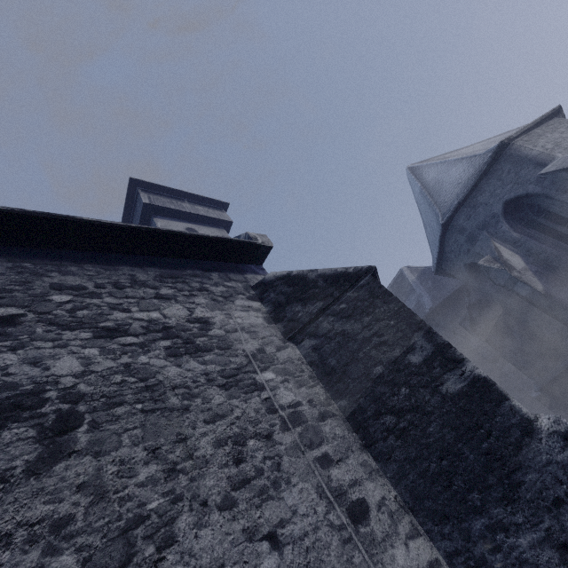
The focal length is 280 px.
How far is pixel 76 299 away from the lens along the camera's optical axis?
332 centimetres

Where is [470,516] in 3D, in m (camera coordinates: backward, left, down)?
(-2.65, -1.75, 2.18)

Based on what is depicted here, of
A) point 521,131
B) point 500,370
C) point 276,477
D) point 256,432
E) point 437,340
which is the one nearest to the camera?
point 276,477

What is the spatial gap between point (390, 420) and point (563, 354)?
975 cm

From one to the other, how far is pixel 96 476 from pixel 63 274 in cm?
253

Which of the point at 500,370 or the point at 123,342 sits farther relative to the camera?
the point at 500,370

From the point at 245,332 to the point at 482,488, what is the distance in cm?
307

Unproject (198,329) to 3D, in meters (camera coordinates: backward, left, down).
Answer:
(-3.73, 1.12, 0.60)

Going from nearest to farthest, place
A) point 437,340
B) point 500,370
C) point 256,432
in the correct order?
point 256,432 < point 437,340 < point 500,370

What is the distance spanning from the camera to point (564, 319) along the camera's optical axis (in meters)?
7.33

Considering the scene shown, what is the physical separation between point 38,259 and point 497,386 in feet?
18.3

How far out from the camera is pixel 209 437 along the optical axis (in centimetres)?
264

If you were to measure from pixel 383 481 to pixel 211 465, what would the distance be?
185 cm

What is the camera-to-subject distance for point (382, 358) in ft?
11.8

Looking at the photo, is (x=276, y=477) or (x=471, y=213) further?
(x=471, y=213)

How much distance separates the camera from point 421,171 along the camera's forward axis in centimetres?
1309

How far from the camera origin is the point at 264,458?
2695mm

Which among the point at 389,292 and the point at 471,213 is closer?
the point at 389,292

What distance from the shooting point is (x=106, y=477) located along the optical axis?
2.10m

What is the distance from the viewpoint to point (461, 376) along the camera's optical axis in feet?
10.4

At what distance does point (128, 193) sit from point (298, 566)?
12.9 meters

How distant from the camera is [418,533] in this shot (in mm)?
2701

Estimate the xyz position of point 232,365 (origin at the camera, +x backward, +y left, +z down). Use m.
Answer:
(-3.47, 0.63, 0.99)
